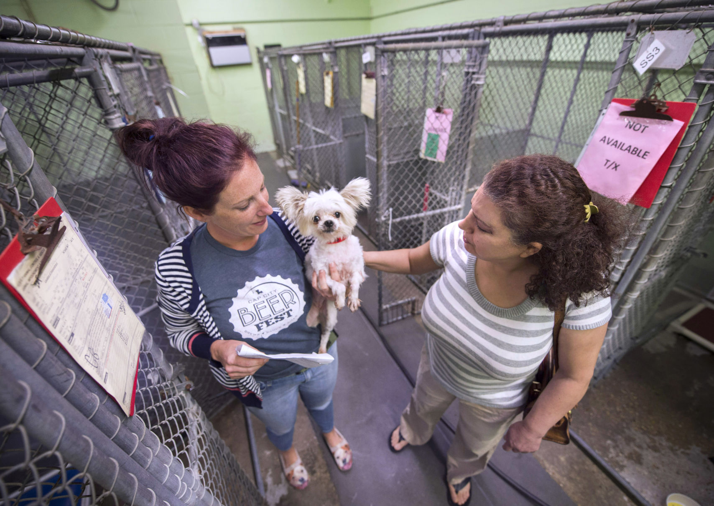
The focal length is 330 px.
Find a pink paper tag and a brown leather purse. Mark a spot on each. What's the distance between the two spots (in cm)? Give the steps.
Pink paper tag: at (624, 152), depth: about 101.2 cm
Brown leather purse: at (543, 380), depth: about 99.2 cm
Offset across the image: about 74.8 cm
Depth offset = 101.2 - 99.2 = 2.0 cm
Total distance = sqrt(offset across the image^2 + depth offset^2) = sqrt(74.8^2 + 2.0^2) = 74.8 cm
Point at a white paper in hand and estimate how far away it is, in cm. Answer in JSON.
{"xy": [288, 356], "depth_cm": 78.2}
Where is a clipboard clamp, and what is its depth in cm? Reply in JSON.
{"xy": [649, 108], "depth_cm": 94.9}
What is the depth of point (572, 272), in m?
0.729
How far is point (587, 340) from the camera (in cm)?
81.2
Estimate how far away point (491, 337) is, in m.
0.904
